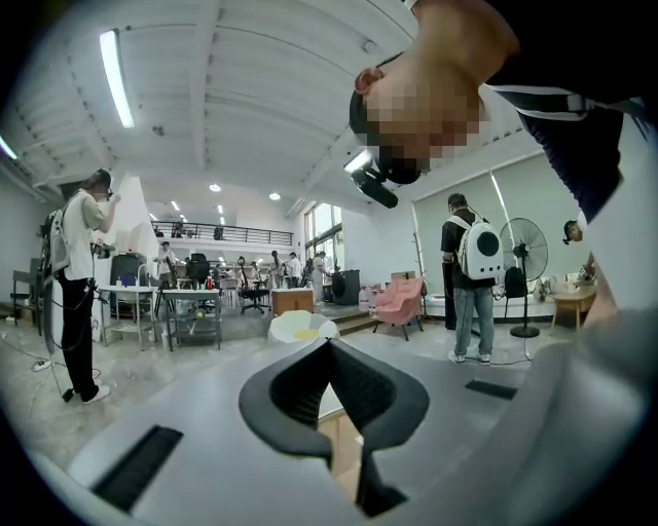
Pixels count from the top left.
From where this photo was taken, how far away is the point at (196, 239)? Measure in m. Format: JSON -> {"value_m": 4.244}
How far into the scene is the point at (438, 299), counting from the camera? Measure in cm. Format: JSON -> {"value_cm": 264.0}
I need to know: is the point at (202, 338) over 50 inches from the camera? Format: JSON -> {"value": true}
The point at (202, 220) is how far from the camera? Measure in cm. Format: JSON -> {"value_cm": 416.8}
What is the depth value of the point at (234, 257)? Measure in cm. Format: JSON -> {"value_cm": 476.3}
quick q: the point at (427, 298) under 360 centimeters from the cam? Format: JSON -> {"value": true}
